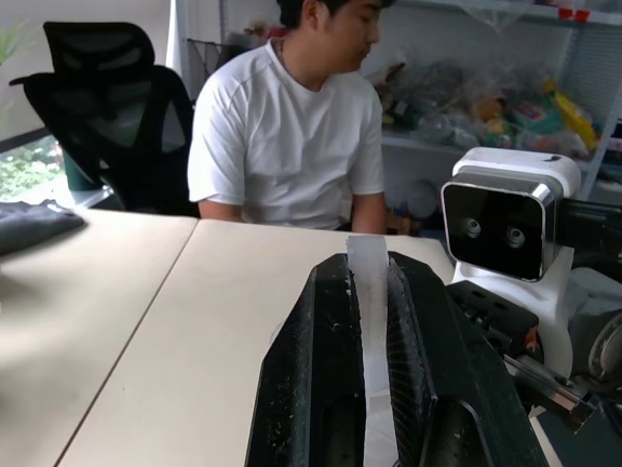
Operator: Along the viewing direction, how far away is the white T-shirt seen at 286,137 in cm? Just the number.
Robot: 87.8
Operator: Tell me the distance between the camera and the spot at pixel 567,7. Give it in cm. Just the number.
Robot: 136.5
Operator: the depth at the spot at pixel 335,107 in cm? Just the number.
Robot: 89.1
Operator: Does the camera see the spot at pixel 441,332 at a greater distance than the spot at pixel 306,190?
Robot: no
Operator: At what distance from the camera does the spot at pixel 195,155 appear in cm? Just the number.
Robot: 86.4
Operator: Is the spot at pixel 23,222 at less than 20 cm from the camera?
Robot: no
